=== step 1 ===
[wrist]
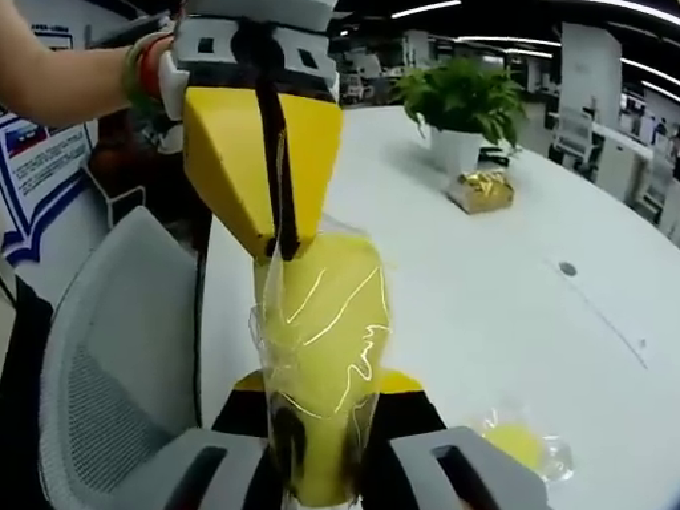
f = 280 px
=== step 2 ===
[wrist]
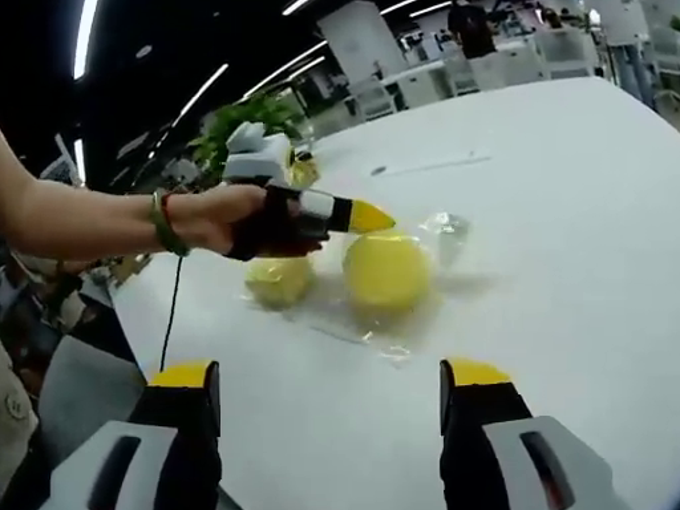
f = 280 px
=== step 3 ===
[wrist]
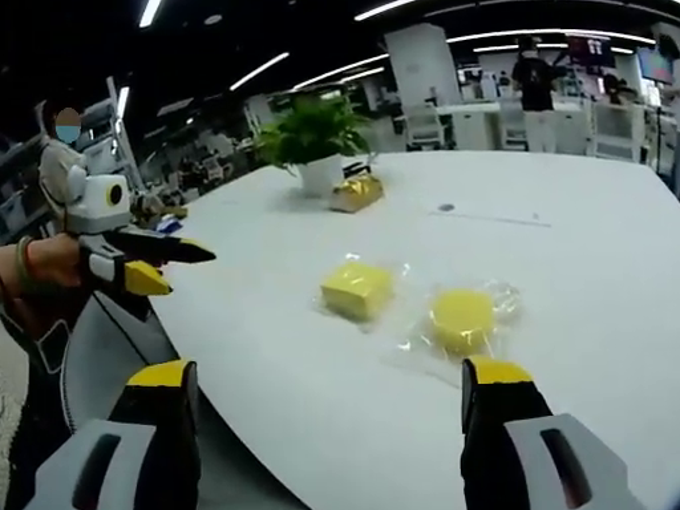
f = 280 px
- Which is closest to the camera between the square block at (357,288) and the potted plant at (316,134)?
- The square block
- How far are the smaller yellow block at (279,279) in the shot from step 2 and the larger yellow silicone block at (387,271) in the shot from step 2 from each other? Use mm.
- 148mm
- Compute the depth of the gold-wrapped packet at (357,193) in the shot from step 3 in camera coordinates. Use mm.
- 726mm
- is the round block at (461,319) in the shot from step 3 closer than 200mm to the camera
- No
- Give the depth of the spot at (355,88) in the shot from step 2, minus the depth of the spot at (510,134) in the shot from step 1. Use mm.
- 2502mm
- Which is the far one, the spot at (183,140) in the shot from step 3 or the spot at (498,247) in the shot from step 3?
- The spot at (183,140) in the shot from step 3
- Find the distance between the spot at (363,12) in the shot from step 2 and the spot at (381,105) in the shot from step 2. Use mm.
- 3042mm
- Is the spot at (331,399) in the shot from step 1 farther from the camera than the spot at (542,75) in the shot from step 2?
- No
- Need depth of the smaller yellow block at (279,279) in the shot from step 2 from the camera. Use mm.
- 347mm
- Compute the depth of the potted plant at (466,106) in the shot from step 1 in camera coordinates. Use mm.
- 562mm
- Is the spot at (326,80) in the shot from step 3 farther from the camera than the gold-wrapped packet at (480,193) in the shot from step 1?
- Yes
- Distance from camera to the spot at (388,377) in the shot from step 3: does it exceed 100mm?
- Yes
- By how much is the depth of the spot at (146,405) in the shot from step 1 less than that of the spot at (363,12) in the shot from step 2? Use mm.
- 3744mm
